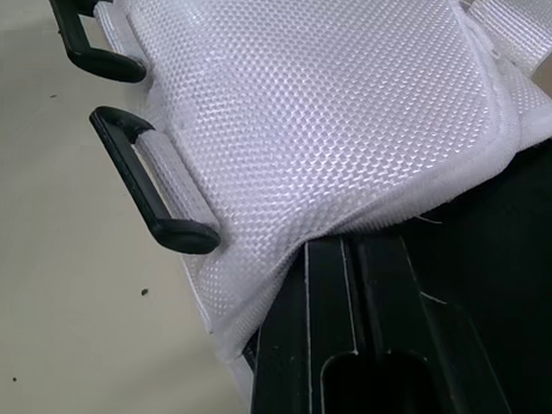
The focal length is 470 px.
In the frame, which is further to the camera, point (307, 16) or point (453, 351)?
point (307, 16)

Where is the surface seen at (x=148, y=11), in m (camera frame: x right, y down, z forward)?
(-0.030, -0.046, 0.112)

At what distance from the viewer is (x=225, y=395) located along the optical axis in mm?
101

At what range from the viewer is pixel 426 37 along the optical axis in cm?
10.1

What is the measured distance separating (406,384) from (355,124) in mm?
48

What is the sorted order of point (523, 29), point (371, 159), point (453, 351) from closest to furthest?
point (453, 351), point (371, 159), point (523, 29)

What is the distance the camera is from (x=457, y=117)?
0.289 feet

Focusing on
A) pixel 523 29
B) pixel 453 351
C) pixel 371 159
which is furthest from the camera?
pixel 523 29

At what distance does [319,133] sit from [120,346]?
0.222 feet

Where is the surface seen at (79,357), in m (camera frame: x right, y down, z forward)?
(-0.045, 0.034, 0.111)

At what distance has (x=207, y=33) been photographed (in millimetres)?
104

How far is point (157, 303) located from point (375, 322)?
0.069 m

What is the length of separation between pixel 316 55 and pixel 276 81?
0.010 m

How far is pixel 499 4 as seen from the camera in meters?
0.125

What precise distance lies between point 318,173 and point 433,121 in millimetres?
25

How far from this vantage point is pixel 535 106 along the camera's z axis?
10.5 cm

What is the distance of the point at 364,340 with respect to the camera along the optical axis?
62 millimetres

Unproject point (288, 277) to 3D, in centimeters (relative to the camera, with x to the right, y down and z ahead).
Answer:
(0.2, 1.3, 8.3)

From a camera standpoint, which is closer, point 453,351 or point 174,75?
point 453,351

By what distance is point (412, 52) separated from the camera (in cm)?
9.8

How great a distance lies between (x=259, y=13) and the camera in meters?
0.104

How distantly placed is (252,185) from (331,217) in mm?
17

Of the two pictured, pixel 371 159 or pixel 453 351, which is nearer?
pixel 453 351
